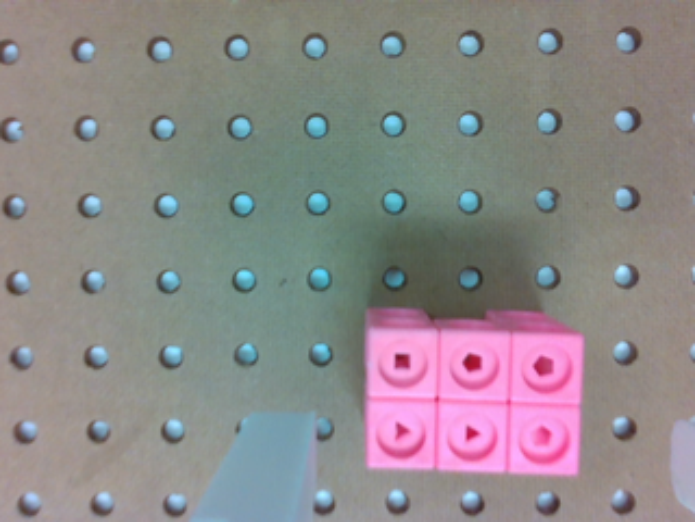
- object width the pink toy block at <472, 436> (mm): 19
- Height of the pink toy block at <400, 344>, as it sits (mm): 40
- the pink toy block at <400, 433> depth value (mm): 186
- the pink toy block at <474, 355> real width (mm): 18
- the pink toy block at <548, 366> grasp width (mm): 19
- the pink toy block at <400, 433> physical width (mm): 19
